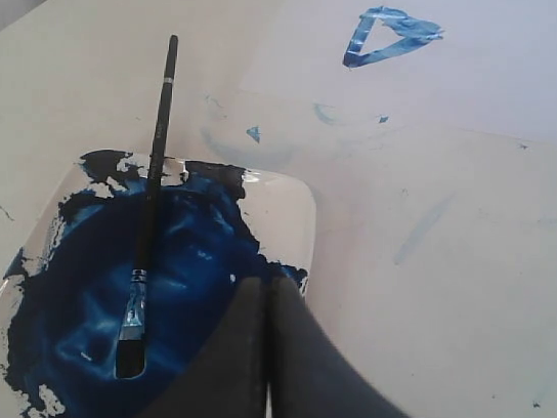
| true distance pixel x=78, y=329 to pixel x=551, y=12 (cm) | 51 |
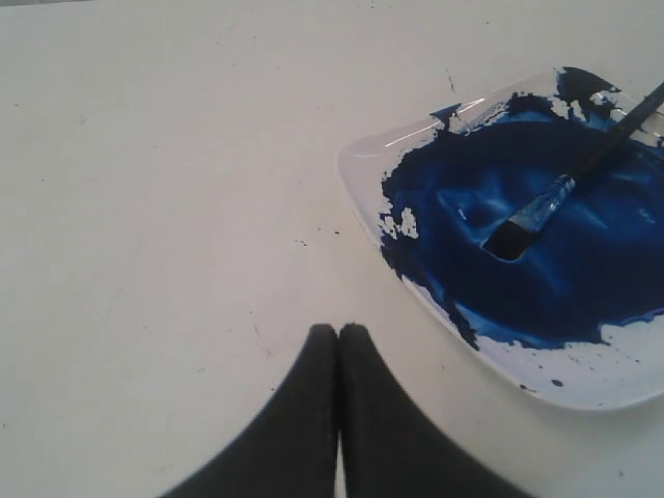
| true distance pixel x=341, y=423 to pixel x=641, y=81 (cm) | 47 |
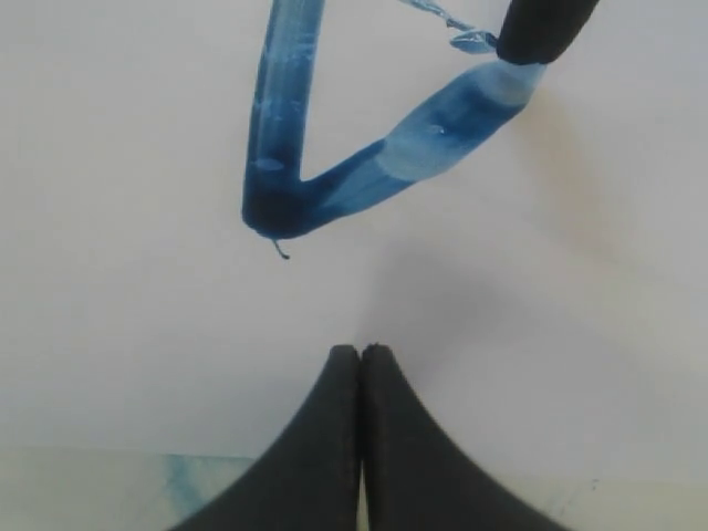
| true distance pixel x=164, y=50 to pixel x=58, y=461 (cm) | 12 |
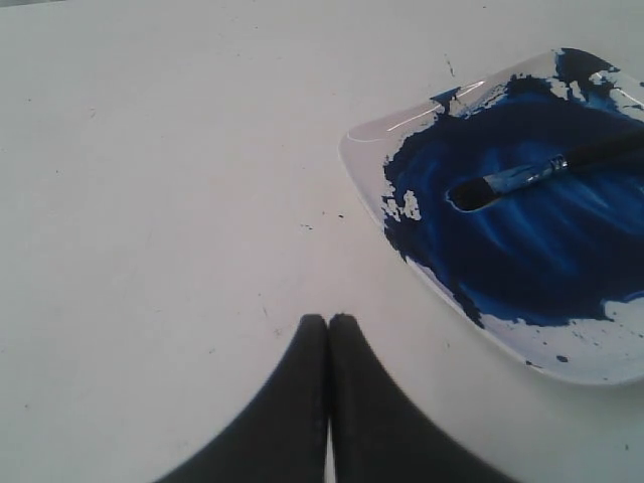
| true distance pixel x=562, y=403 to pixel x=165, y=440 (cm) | 19 |
